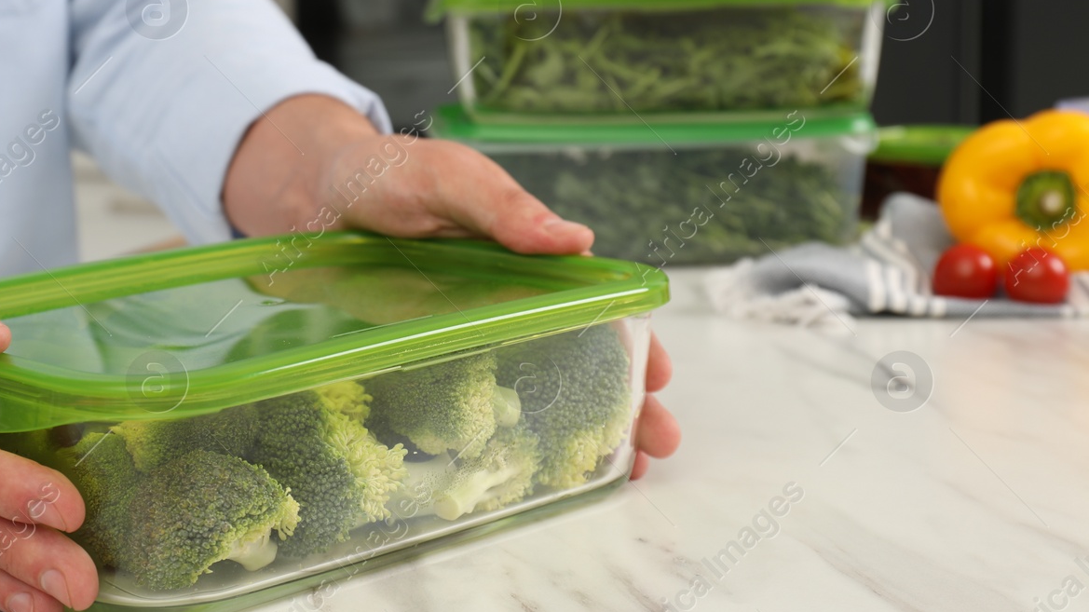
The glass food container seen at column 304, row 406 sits 50.1 centimeters from the camera.
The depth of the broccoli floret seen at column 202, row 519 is 49.0 centimeters.
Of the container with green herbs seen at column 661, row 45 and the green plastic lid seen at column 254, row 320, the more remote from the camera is the container with green herbs.
